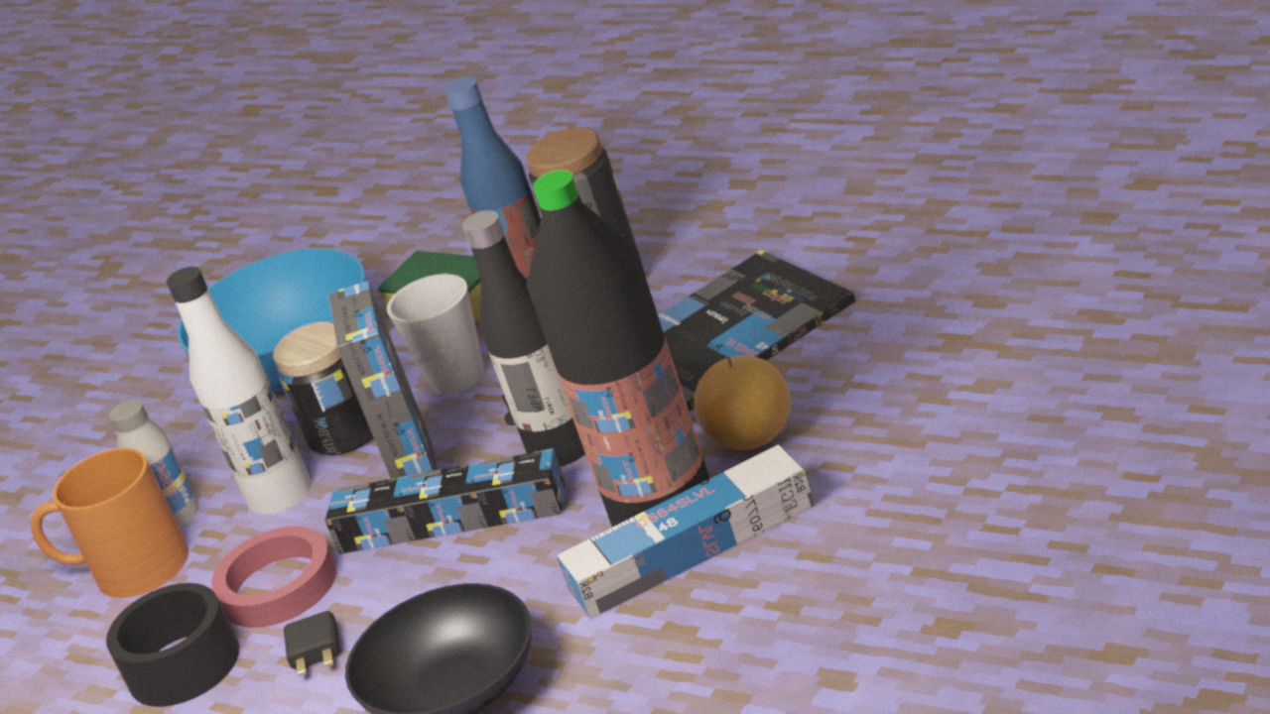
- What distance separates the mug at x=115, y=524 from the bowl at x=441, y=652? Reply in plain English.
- In the real scene, the mug at x=115, y=524 and the bowl at x=441, y=652 are separated by 0.33 metres, point to point.
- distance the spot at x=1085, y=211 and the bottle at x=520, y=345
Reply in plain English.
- Straight-line distance, the spot at x=1085, y=211 to the bottle at x=520, y=345: 0.54 metres.
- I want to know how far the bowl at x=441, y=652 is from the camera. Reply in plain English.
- The distance from the camera to the bowl at x=441, y=652 is 1.82 metres.
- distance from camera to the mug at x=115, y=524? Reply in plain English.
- The image puts the mug at x=115, y=524 at a depth of 1.97 metres.
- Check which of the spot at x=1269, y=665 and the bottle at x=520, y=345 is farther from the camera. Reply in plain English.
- Of the pair the spot at x=1269, y=665 and the bottle at x=520, y=345, the one farther out is the bottle at x=520, y=345.
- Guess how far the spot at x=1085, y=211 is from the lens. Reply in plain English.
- The camera sees the spot at x=1085, y=211 at a depth of 2.10 metres.
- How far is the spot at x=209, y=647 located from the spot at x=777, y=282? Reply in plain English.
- Measured point to point, the spot at x=209, y=647 and the spot at x=777, y=282 are 0.61 metres apart.
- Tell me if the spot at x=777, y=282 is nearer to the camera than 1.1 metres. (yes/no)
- No.
